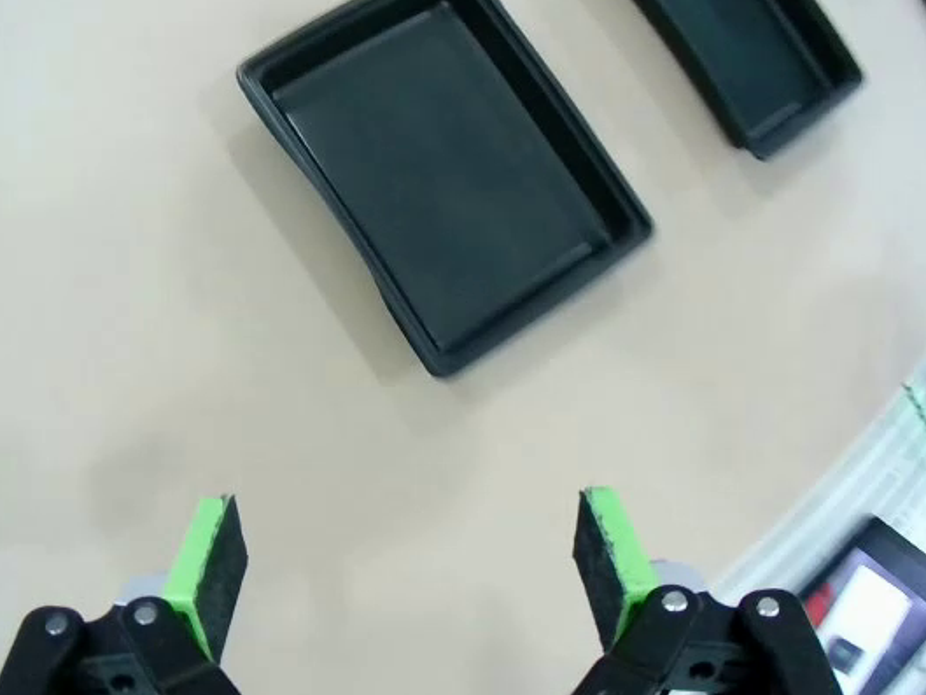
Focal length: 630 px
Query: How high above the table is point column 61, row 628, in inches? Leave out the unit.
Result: 8.8
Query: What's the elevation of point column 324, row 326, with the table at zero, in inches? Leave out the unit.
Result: 0.0
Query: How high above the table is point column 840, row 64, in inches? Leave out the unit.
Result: 0.9
